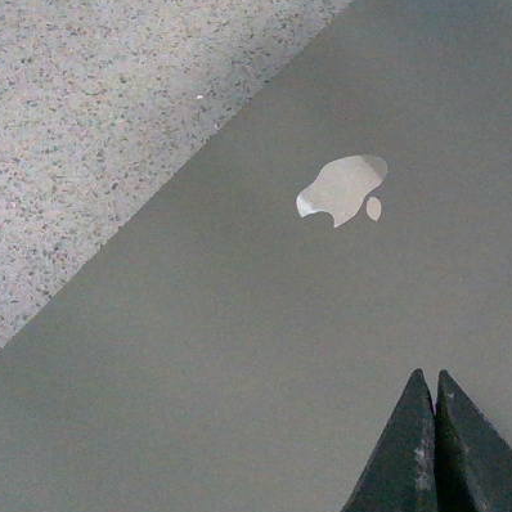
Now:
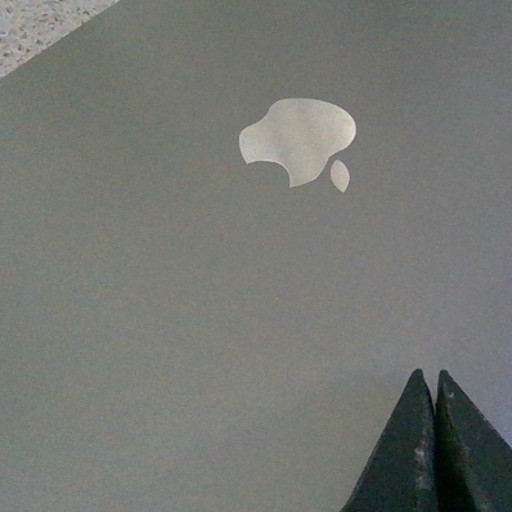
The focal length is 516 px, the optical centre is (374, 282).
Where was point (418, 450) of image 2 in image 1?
on the gripper
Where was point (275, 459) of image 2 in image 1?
hidden
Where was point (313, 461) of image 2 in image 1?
hidden
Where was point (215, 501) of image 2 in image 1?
out of view
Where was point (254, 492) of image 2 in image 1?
out of view
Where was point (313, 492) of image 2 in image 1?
out of view
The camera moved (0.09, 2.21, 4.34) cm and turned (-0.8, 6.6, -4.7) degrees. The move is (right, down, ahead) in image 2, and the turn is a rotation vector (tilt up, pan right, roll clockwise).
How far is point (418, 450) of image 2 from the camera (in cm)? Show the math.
Match in image 1: it moves with the camera, so can't triangulate
Depth ~ 7.4 cm
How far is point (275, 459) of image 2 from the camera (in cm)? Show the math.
Match in image 1: hidden, so can't triangulate
Depth ~ 11.6 cm
